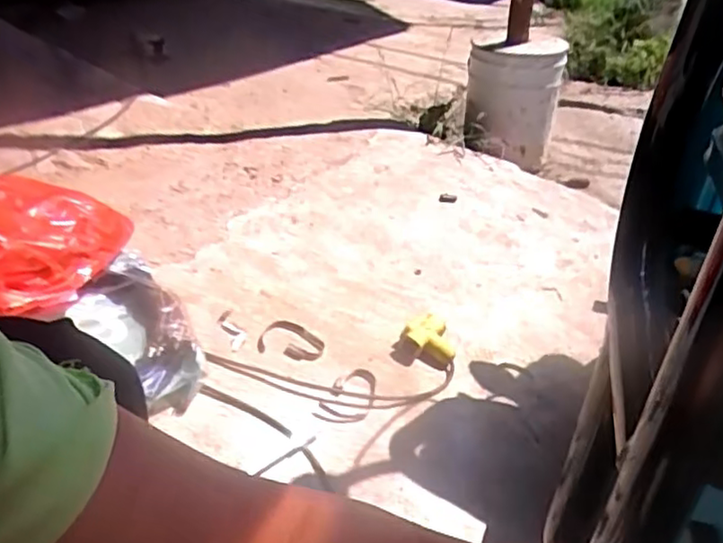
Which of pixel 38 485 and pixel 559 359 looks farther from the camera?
pixel 559 359

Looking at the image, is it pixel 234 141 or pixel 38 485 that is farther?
pixel 234 141

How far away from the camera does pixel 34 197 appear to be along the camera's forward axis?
3.660 feet

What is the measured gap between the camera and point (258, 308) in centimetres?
109.5

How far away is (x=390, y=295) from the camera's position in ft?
3.987

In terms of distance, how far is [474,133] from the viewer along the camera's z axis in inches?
75.61

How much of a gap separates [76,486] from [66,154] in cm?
141.2

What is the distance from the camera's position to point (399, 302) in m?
1.203

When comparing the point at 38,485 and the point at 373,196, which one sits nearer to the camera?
the point at 38,485

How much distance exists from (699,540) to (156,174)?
1.314 metres

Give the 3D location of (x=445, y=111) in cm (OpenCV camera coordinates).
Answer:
(27.0, -51.0, 211.5)

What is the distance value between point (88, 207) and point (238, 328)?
0.350 metres

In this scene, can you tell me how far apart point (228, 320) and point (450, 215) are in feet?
2.216

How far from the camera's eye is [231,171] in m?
1.484

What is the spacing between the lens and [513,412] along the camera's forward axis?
1.043 m

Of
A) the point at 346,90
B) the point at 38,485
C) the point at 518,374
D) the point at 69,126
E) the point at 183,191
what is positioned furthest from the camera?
the point at 346,90

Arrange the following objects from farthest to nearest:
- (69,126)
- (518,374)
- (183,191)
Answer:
(69,126)
(183,191)
(518,374)

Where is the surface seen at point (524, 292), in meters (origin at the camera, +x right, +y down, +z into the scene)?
(0.337, 0.044, 1.362)

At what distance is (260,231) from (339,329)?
27.8 centimetres

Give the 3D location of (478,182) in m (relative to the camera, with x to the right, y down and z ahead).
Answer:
(0.308, -0.236, 1.745)

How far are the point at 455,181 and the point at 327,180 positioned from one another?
1.183 ft

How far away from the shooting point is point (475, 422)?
103.9 cm

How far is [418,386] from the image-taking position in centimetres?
102.4
